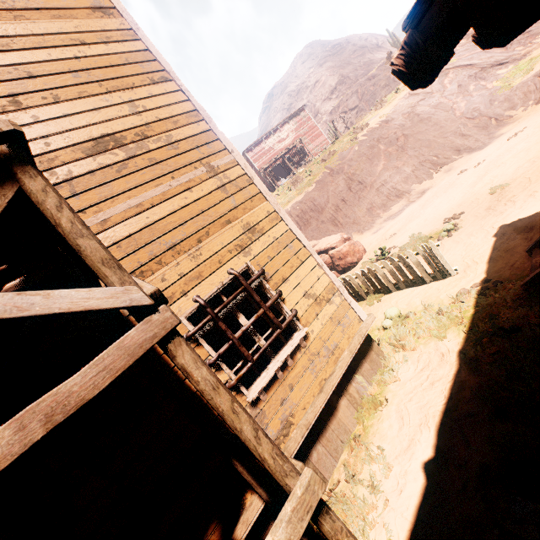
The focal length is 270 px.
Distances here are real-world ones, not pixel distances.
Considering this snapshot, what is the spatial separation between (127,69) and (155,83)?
43cm

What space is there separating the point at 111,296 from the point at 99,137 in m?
3.47

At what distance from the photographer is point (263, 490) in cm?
320

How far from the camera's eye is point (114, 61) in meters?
4.36

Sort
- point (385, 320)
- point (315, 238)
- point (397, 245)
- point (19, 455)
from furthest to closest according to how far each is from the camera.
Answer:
point (315, 238)
point (397, 245)
point (385, 320)
point (19, 455)

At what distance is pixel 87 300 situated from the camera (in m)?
1.46

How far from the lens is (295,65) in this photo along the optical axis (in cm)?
7169

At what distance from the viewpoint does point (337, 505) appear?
3541mm

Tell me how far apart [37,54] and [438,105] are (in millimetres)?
22343

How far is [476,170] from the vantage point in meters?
12.1

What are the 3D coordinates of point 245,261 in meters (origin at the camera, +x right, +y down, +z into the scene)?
(-0.40, -0.13, 4.39)

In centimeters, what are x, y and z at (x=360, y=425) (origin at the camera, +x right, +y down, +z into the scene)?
(153, 263, 455)

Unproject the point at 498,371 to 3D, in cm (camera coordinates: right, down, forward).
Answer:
(305, 136, 361)

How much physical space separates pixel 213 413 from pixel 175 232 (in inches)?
100

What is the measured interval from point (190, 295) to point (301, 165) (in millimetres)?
32925

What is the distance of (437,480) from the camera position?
3135 millimetres

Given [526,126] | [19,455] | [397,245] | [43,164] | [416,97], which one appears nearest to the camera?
[19,455]

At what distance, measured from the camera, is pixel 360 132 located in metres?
21.2

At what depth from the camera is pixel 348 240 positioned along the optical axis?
44.2 ft

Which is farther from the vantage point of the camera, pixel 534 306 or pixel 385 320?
pixel 385 320

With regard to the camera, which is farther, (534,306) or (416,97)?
(416,97)

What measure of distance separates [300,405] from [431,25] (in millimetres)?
4293

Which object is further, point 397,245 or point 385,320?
point 397,245
